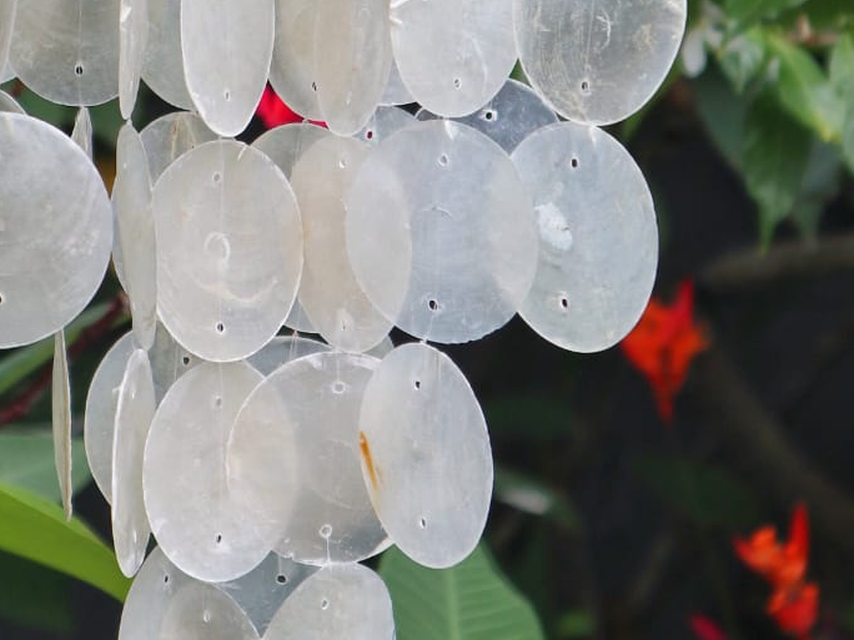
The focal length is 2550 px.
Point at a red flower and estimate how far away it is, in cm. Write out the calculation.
Pixel: (666, 346)
Endpoints: (662, 418), (683, 282)
Apparent size = √((683 - 662)² + (418 - 282)²) = 138 px
Physical size ≈ 5.3 cm
Distance = focal length × physical size / apparent size = 2550 × 5.3 / 138 = 97.9 cm
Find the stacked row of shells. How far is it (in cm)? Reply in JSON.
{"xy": [299, 215], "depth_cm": 58.8}
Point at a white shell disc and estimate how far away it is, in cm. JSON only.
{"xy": [601, 9], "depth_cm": 58.6}
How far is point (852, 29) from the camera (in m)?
0.787
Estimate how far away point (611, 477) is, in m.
1.276
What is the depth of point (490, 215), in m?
0.585
